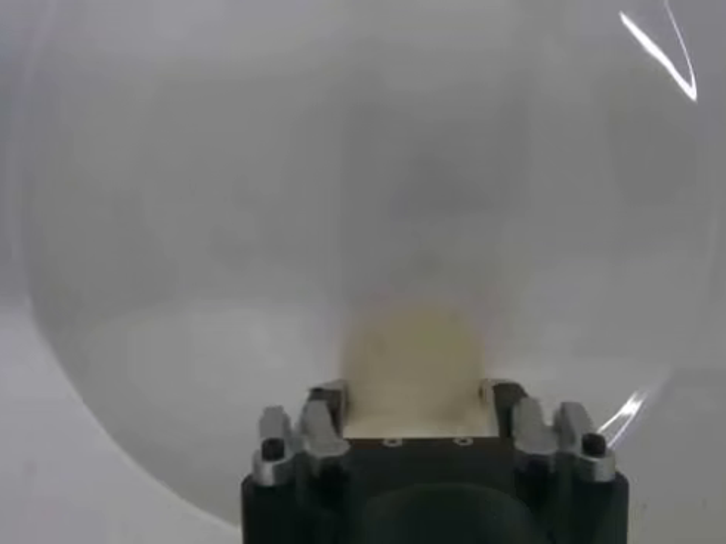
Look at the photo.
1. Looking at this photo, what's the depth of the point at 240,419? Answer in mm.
Somewhere near 232 mm.
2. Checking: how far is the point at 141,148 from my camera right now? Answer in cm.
21.4 cm.
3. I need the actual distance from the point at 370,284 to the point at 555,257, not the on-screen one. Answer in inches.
Around 3.8 in, point to point.
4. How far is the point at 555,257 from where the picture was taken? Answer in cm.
I'd say 24.5 cm.
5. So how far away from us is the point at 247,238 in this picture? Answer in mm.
I'd estimate 225 mm.
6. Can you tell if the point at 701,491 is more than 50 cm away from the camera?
nope
